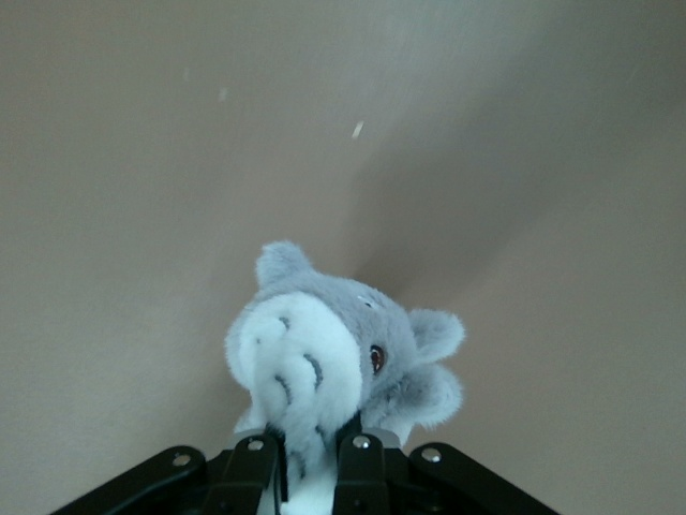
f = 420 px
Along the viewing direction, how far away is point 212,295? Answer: About 27.1 centimetres.
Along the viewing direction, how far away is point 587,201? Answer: About 26.1 centimetres.
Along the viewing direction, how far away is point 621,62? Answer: About 24.6 centimetres.
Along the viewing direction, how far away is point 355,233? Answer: About 26.5 centimetres.
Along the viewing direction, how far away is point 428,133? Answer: About 25.4 centimetres.
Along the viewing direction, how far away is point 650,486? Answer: About 29.9 centimetres.
